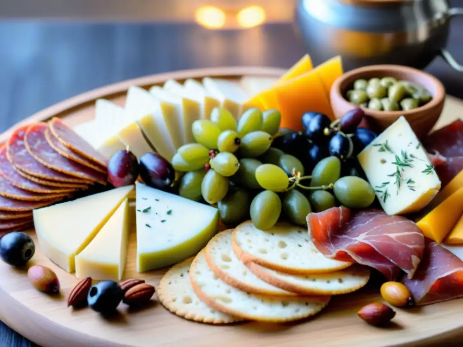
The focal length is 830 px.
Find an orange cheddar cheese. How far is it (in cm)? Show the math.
Pixel: (302, 99)
Opposite edges: (280, 124), (322, 82)
Apparent size = sqrt((322 - 280)^2 + (124 - 82)^2) = 59 px
True size ≈ 3.8 cm
Depth = focal length * true size / apparent size = 830 * 3.8 / 59 = 53.5 cm
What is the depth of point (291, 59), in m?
0.671
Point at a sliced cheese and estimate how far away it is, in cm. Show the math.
Pixel: (75, 224)
Opposite edges: (41, 249), (132, 185)
Apparent size = sqrt((132 - 41)^2 + (249 - 185)^2) = 111 px
True size ≈ 6.1 cm
Depth = focal length * true size / apparent size = 830 * 6.1 / 111 = 45.6 cm
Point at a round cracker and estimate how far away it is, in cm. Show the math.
Pixel: (249, 301)
Opposite edges: (191, 281), (320, 310)
Apparent size = sqrt((320 - 191)^2 + (310 - 281)^2) = 132 px
True size ≈ 6.5 cm
Depth = focal length * true size / apparent size = 830 * 6.5 / 132 = 40.9 cm
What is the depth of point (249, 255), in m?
0.424
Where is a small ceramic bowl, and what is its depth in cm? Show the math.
Pixel: (387, 118)
Opposite edges: (332, 88), (443, 105)
Apparent size = sqrt((443 - 332)^2 + (105 - 88)^2) = 112 px
True size ≈ 6.8 cm
Depth = focal length * true size / apparent size = 830 * 6.8 / 112 = 50.4 cm
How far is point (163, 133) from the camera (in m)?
0.508
